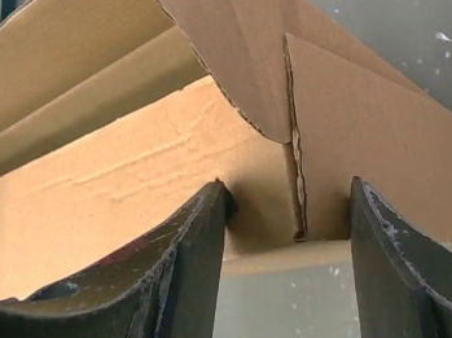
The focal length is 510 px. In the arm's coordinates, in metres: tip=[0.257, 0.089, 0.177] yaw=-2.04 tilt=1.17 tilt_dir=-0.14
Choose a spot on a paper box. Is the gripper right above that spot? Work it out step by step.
Paper box: at (167, 70)
Going straight down, the gripper lands at: (288, 192)
Gap right in the image ≈ -0.060 m
Gap up in the image ≈ 0.047 m
Image right, in the arm's axes = (cos(yaw), sin(yaw)) = (cos(-2.04), sin(-2.04)) = (-0.452, -0.892)
Image up, in the arm's axes = (-sin(yaw), cos(yaw)) = (0.892, -0.452)
Move = gap right * image right + gap up * image up = -0.060 * (-0.452, -0.892) + 0.047 * (0.892, -0.452) = (0.069, 0.032) m
New position = tip + move = (0.257, 0.089) + (0.069, 0.032) = (0.326, 0.121) m
Length of the move = sqrt(0.069^2 + 0.032^2) = 0.076 m
Lined up (within 0.02 m)? 0.076 >= 0.02, so no
